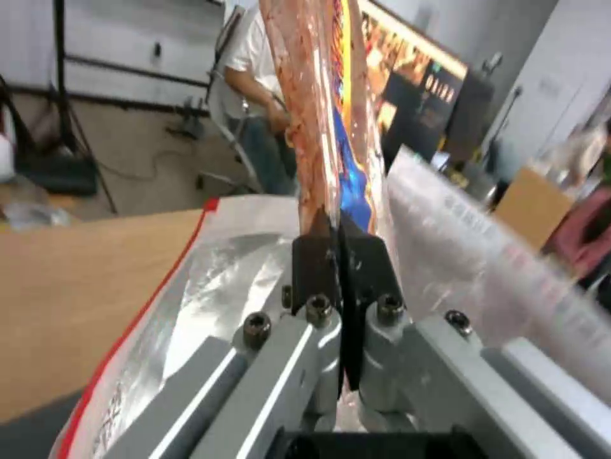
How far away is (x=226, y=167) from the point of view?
245.2cm

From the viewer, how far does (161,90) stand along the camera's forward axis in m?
2.483

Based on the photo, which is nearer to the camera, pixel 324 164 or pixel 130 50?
pixel 324 164

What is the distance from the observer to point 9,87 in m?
1.860

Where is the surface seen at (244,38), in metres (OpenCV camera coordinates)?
(-0.318, -0.746, 1.584)

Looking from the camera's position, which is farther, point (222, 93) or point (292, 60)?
point (222, 93)

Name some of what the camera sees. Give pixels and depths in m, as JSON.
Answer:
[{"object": "tray", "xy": [318, 95], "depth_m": 0.136}]

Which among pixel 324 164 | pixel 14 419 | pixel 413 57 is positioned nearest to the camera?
pixel 324 164

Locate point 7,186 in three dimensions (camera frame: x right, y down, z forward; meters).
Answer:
(-1.334, -0.143, 1.346)

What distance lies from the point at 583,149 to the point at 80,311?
4.081m

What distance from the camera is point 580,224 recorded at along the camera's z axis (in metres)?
2.686

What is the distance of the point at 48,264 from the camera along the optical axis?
0.457 metres

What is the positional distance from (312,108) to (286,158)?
1.524 m

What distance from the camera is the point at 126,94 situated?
7.673 feet

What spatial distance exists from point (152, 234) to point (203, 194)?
157.4 centimetres

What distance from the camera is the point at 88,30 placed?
6.596 ft

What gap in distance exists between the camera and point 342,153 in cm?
14.5

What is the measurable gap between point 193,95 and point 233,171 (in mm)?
695
